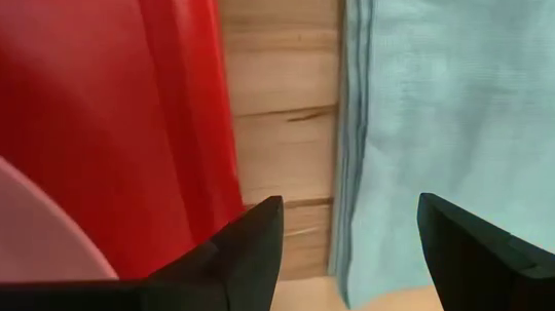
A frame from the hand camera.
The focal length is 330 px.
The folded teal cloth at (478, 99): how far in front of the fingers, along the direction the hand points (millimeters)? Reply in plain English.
24 millimetres from the fingertips.

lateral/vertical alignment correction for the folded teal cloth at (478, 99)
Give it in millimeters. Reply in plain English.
Move 47 millimetres right and 31 millimetres up to align with the folded teal cloth at (478, 99).

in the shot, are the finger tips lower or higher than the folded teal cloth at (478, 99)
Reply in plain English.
The finger tips are lower in the shot.

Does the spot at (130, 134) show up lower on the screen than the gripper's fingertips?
No.

